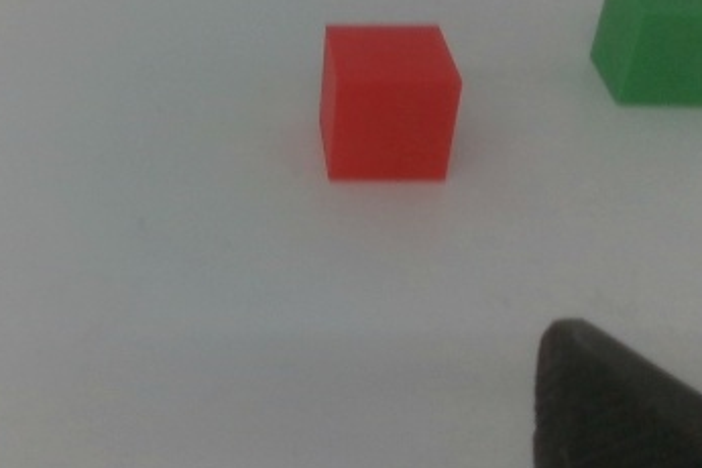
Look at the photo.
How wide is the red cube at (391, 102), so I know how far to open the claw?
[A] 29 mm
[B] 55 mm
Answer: [B]
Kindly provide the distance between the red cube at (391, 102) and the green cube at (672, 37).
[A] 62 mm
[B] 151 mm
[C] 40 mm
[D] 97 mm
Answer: [B]
